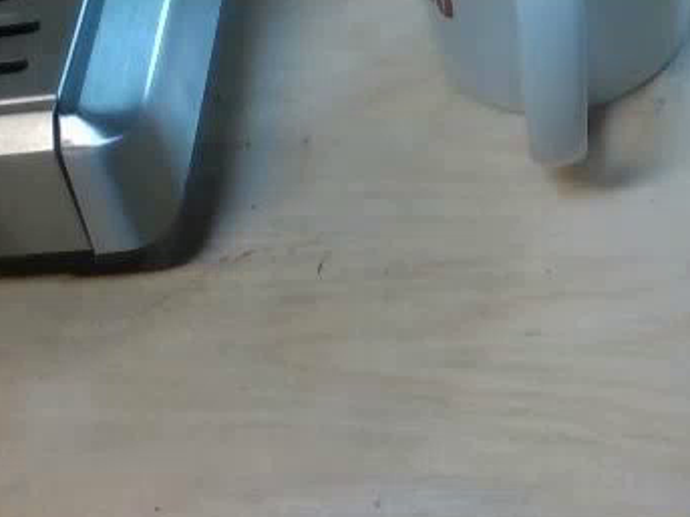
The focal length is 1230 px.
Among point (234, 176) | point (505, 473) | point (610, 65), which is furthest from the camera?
point (234, 176)

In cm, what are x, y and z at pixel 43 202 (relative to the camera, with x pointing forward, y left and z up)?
(35.4, 8.6, 1.6)

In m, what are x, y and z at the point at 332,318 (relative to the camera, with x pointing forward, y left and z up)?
(0.353, 0.003, -0.017)

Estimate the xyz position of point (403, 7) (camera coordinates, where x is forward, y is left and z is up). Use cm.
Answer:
(42.6, -2.0, 8.5)

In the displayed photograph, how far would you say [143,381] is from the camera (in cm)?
35.4

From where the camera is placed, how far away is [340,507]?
31.5cm

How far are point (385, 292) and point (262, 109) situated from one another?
0.09 metres

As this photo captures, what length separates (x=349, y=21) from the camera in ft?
1.41

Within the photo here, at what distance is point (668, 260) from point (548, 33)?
0.239ft

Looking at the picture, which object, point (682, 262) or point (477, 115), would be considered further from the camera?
point (477, 115)

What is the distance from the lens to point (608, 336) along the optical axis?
0.33 metres

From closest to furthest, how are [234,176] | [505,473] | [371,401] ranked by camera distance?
[505,473], [371,401], [234,176]

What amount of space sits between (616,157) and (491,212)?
4.0cm

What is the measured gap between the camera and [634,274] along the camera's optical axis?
33.9 centimetres

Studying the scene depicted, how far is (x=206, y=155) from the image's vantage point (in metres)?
0.41

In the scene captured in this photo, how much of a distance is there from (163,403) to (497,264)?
0.339 ft

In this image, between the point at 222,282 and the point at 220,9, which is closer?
the point at 222,282

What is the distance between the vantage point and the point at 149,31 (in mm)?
364

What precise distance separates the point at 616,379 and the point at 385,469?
0.213 ft

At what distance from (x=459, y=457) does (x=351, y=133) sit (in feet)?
0.41

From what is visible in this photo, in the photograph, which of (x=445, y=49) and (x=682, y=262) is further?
(x=445, y=49)

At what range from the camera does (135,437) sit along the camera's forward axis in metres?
0.34

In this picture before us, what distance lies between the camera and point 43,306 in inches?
14.99
